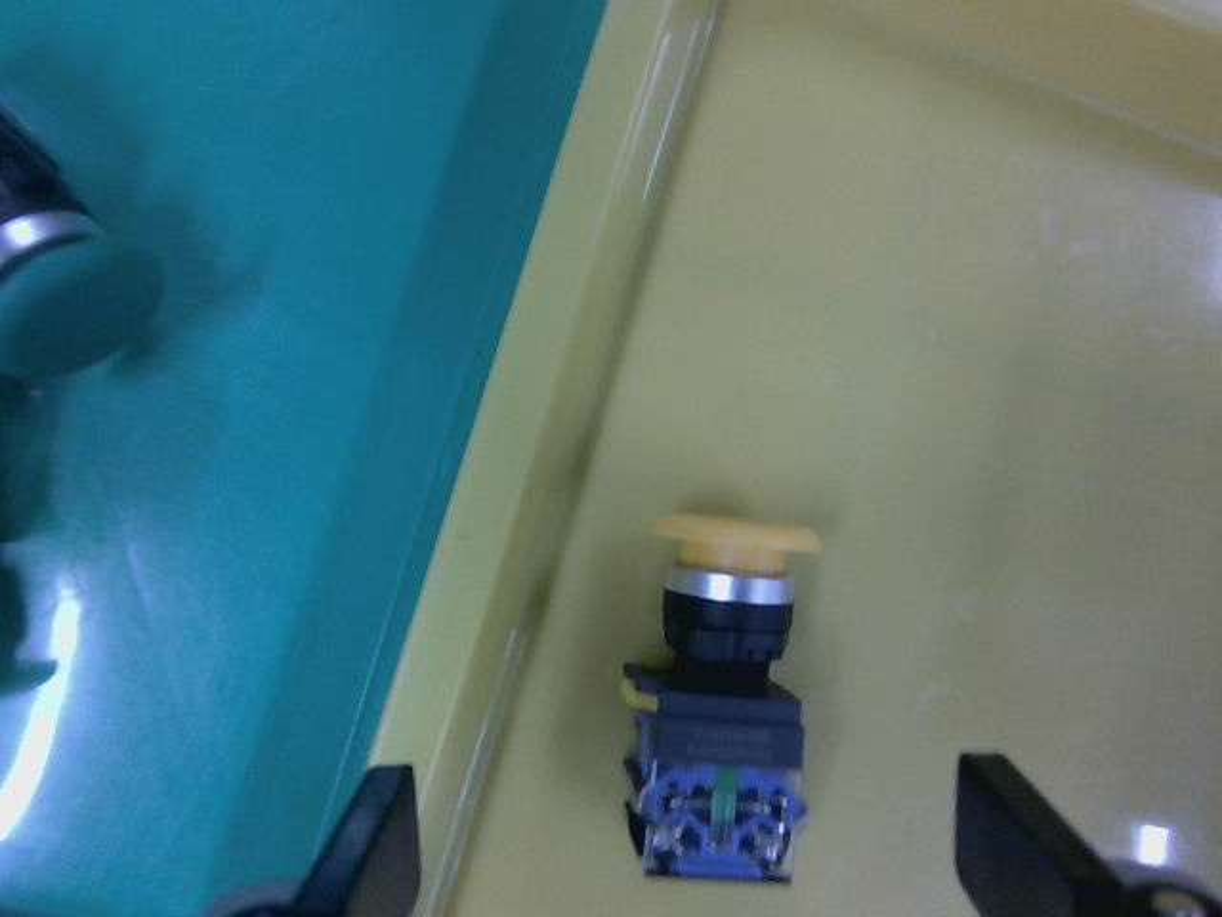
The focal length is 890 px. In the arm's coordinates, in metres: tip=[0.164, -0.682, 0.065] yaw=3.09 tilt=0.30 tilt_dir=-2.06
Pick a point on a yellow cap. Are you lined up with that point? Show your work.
Yellow cap: pixel (715, 543)
Spot straight below the gripper: (653, 751)
Gap right in the image: about 0.015 m
Gap up in the image: about 0.043 m
Image right, in the arm's axes = (cos(yaw), sin(yaw)) = (cos(3.09), sin(3.09)) = (-0.999, 0.052)
Image up, in the arm's axes = (-sin(yaw), cos(yaw)) = (-0.052, -0.999)
Move = gap right * image right + gap up * image up = 0.015 * (-0.999, 0.052) + 0.043 * (-0.052, -0.999) = (-0.017, -0.042) m
Target = tip + move = (0.164, -0.682) + (-0.017, -0.042) = (0.147, -0.724) m
Distance to move = sqrt((-0.017)^2 + (-0.042)^2) = 0.045 m
Lined up (within 0.02 m)? 0.045 >= 0.02, so no
